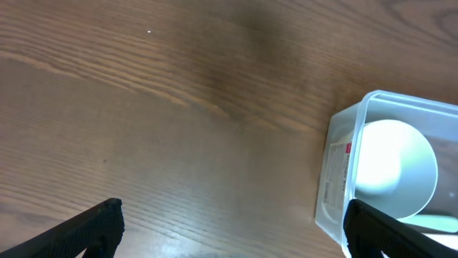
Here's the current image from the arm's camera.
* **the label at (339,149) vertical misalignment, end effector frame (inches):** down: 3
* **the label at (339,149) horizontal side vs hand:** right
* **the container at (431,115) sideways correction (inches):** right: 10
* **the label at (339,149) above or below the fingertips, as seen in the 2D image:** above
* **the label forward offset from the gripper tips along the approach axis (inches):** 7
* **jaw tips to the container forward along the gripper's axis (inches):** 8
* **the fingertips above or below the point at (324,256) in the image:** above
